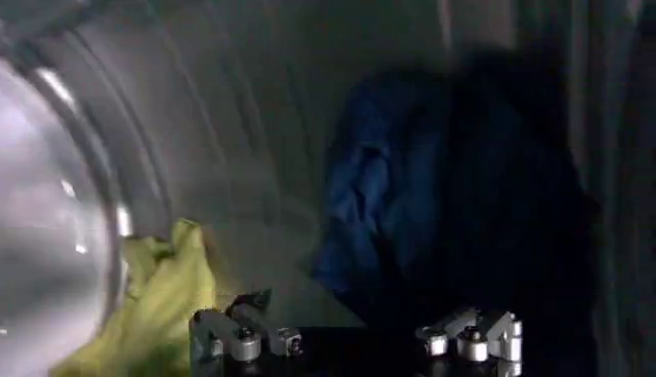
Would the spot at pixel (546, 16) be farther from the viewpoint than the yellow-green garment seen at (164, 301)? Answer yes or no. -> no
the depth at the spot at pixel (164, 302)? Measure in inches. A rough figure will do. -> 11
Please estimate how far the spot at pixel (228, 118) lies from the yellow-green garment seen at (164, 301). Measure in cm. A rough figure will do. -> 16
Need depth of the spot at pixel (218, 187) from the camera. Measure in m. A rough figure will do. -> 0.28
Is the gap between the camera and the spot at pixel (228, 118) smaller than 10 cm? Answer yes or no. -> no
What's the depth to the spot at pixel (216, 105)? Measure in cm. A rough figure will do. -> 26
